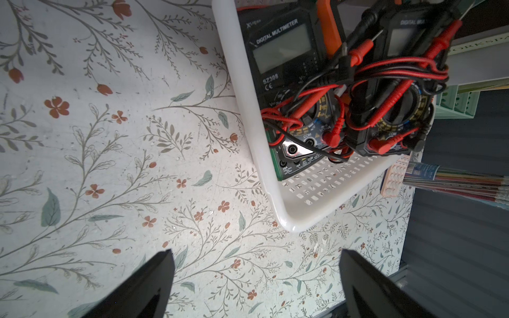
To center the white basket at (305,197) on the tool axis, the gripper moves 65mm right and 55mm down.
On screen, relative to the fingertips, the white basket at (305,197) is higher.
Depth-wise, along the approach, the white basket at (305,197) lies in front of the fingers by 120mm.
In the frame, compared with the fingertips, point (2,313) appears lower.
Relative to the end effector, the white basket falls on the right.
